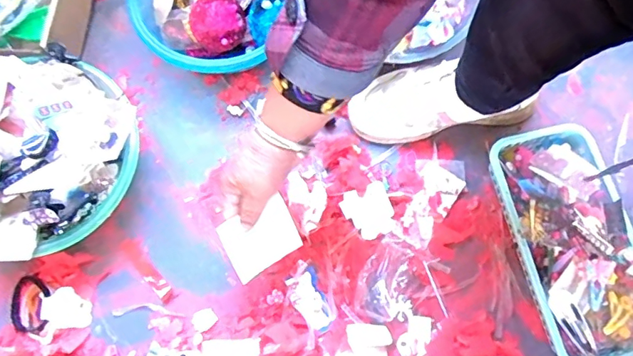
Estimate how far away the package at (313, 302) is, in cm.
57.1
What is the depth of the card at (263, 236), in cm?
51.4
